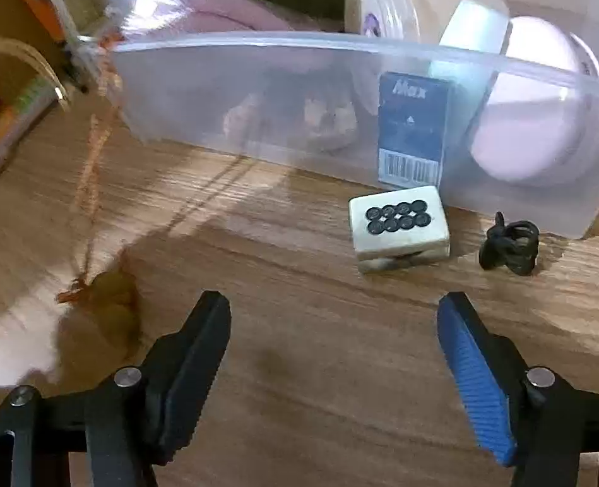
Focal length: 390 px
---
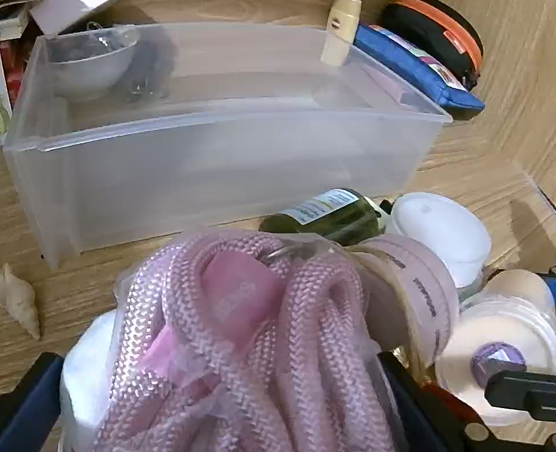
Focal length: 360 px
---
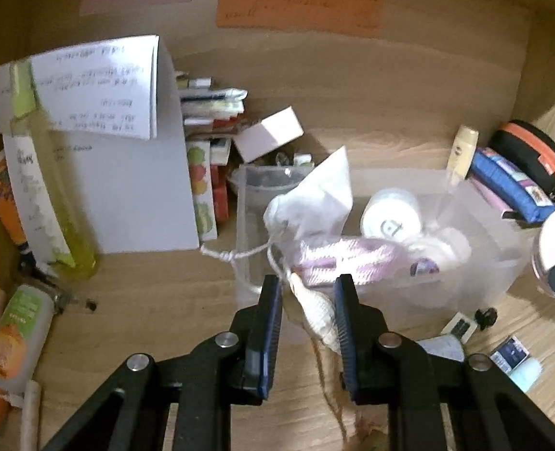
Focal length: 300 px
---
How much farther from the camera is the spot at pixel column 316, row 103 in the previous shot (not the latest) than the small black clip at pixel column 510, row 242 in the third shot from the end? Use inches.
8.9 inches

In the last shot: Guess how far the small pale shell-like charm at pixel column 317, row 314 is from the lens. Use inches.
about 4.6 inches

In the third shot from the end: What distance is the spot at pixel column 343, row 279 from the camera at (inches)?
about 5.7 inches

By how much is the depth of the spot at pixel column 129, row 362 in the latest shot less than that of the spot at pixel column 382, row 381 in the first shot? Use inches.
2.0 inches

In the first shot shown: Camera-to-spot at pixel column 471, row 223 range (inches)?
about 5.6 inches

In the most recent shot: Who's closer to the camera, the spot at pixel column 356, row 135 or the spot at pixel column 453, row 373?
the spot at pixel column 453, row 373

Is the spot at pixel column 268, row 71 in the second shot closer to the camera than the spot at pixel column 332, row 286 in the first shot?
no

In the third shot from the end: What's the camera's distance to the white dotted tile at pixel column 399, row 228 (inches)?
about 5.2 inches

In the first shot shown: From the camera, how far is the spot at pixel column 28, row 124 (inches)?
about 12.1 inches

